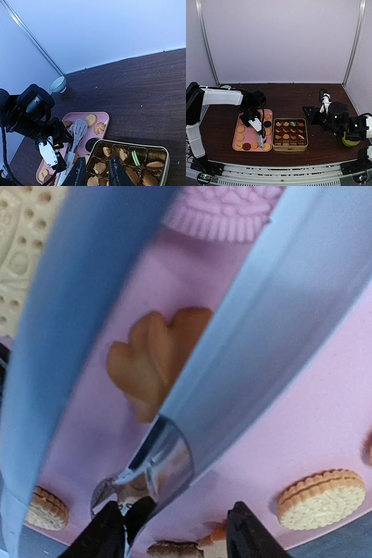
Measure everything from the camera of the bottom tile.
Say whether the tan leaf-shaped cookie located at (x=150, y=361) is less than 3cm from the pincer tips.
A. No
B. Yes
A
